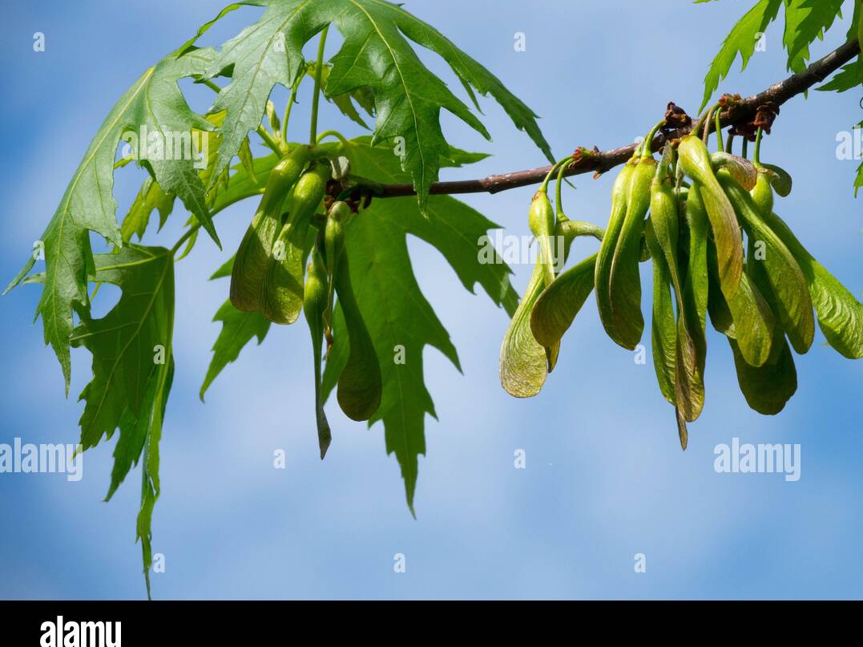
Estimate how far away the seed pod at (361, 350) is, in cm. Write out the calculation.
Opposite edges: (347, 207), (361, 421)
Physical size: about 4.9 cm
Apparent size = sqrt((361 - 347)^2 + (421 - 207)^2) = 214 px
Focal length: about 2380 px
Depth = focal length * physical size / apparent size = 2380 * 4.9 / 214 = 54.5 cm
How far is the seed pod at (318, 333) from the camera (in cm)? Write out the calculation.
Opposite edges: (316, 243), (320, 457)
Physical size: about 4.8 cm
Apparent size = sqrt((320 - 316)^2 + (457 - 243)^2) = 214 px
Depth = focal length * physical size / apparent size = 2380 * 4.8 / 214 = 53.4 cm
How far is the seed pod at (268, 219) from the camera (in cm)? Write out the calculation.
Opposite edges: (294, 149), (241, 311)
Physical size: about 3.9 cm
Apparent size = sqrt((294 - 241)^2 + (311 - 149)^2) = 170 px
Depth = focal length * physical size / apparent size = 2380 * 3.9 / 170 = 54.6 cm
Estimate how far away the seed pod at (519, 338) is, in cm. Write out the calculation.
Opposite edges: (536, 191), (523, 398)
Physical size: about 4.4 cm
Apparent size = sqrt((536 - 523)^2 + (398 - 191)^2) = 207 px
Depth = focal length * physical size / apparent size = 2380 * 4.4 / 207 = 50.6 cm
